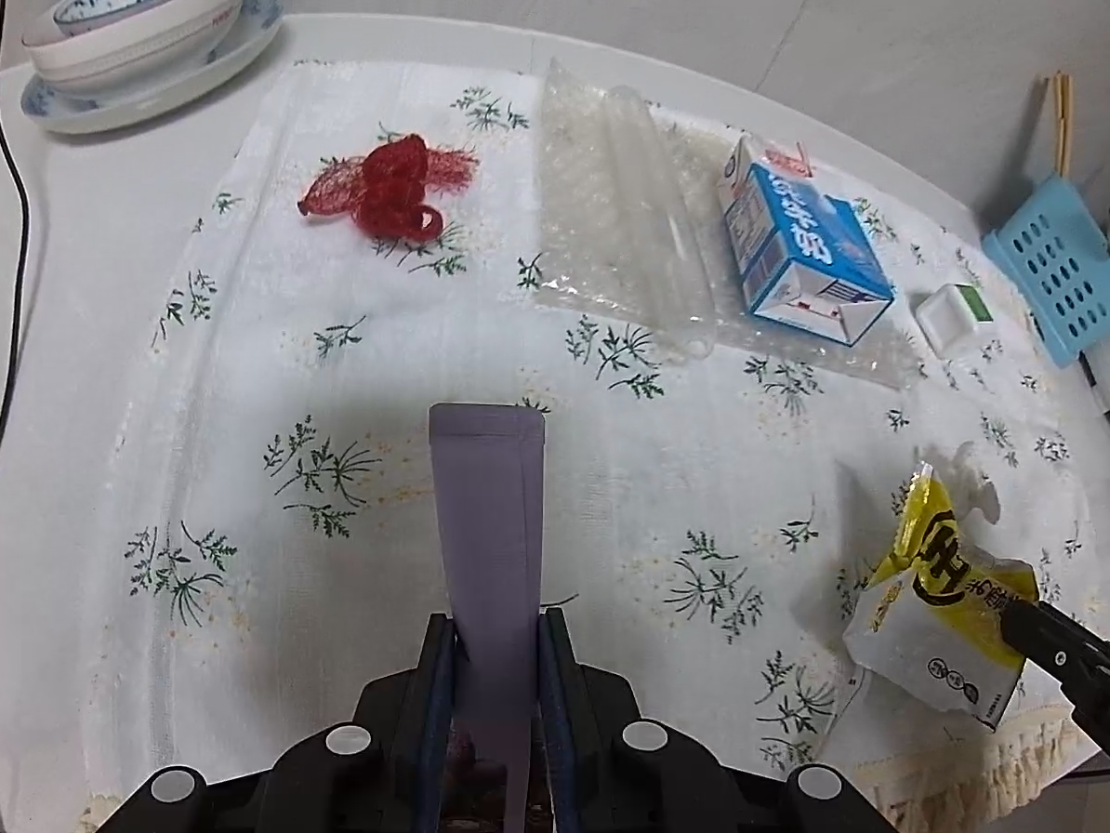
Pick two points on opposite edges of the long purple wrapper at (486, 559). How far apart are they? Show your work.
Actual span ~ 8.1 cm
Edge pixels: (486, 404), (486, 759)
Span in pixels = 759 - 404 = 355 px
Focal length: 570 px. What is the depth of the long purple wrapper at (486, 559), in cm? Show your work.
Depth = focal length * actual span / span in pixels = 570 * 8.1 / 355 = 13.0 cm
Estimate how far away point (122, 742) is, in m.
0.150
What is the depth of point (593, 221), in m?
0.257
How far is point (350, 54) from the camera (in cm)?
29.6
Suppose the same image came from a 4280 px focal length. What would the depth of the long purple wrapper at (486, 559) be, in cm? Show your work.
Depth = focal length * actual span / span in pixels = 4280 * 8.1 / 355 = 97.7 cm
